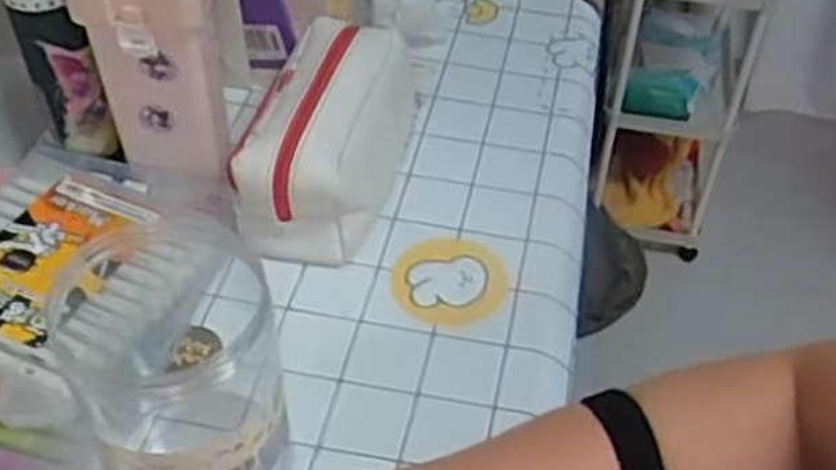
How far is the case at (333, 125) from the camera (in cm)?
68.0
